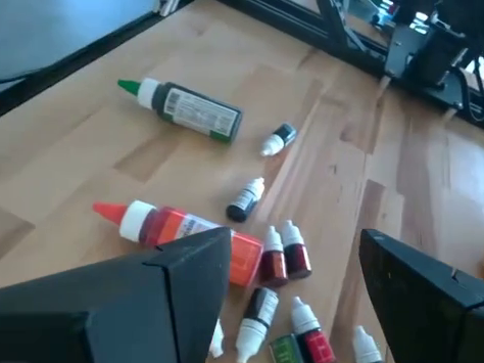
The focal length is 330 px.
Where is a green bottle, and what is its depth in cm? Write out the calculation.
Position in the image: (188, 108)
Endpoints: (118, 82), (238, 128)
Apparent size = sqrt((238 - 118)**2 + (128 - 82)**2) = 129 px
Actual size ~ 12.2 cm
Depth = focal length * actual size / apparent size = 330 * 12.2 / 129 = 31.2 cm
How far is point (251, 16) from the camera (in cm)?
50.4
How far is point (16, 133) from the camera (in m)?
0.27
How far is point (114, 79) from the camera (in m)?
0.34
